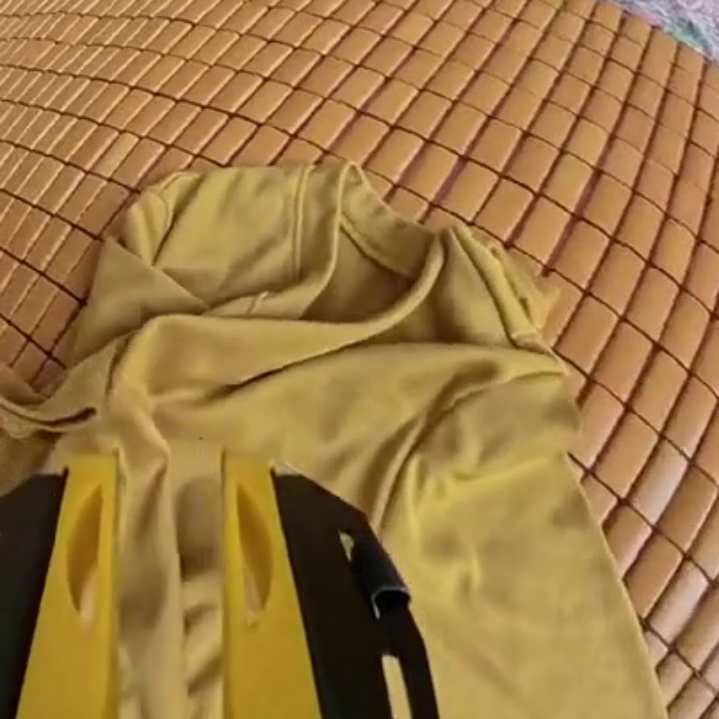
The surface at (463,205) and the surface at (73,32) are 373 millimetres apart.
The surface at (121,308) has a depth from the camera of 247 millimetres.
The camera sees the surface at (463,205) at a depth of 280 millimetres.
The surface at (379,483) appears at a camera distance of 231 millimetres.
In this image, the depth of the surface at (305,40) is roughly 331 millimetres.
